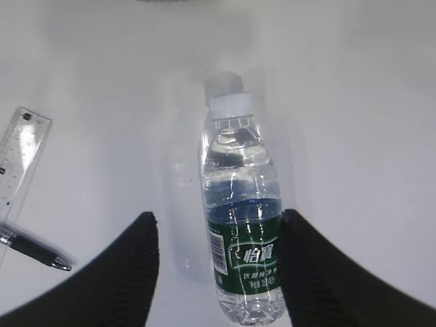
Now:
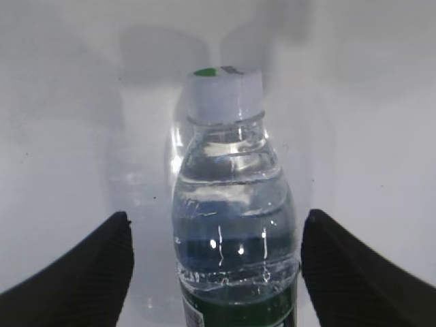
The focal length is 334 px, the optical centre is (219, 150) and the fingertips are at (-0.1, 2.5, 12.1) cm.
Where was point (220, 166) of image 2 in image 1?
[229, 143]
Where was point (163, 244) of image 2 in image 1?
[195, 214]
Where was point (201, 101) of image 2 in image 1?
[218, 107]
